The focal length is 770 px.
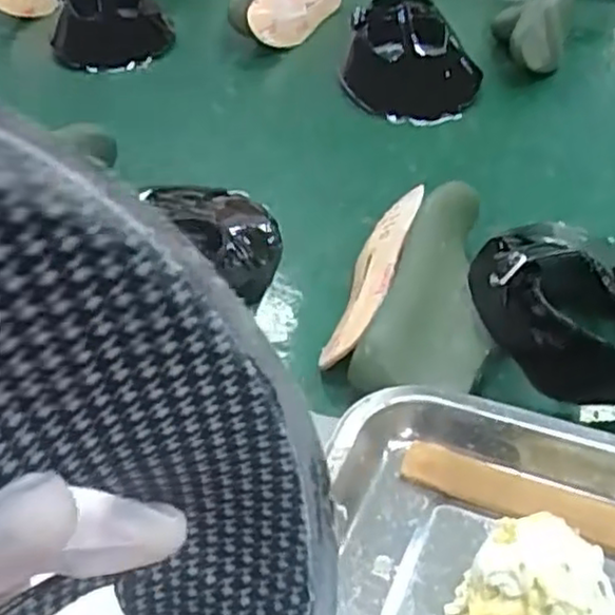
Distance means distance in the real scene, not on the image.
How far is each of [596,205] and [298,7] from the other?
1.475 ft

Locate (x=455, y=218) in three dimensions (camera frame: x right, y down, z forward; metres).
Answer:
(0.098, -0.059, 0.508)

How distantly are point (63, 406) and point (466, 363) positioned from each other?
358 mm

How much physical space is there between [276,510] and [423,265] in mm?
335

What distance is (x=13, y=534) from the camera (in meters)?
0.123

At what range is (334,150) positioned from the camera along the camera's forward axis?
2.337ft

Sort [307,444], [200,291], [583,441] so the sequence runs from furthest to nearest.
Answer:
[583,441] → [307,444] → [200,291]

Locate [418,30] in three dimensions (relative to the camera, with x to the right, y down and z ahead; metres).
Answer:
(0.114, -0.286, 0.788)

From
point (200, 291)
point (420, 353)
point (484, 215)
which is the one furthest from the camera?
point (484, 215)

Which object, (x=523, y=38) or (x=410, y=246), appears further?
(x=523, y=38)

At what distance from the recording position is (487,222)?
2.004 feet

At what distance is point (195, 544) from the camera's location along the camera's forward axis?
0.183 meters

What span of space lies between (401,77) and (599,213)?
25.9 cm

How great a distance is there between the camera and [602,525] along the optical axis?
0.336 metres

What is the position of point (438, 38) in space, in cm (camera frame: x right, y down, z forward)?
(13.6, -27.9, 79.3)

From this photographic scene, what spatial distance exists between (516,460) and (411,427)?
0.052m

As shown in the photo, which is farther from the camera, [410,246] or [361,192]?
[361,192]

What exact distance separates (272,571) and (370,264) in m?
0.362

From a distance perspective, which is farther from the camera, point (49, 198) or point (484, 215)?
point (484, 215)

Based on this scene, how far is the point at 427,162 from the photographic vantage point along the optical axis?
68.0 centimetres

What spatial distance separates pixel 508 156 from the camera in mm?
676

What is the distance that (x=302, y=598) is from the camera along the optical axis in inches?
7.01

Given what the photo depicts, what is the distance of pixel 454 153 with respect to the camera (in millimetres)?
681
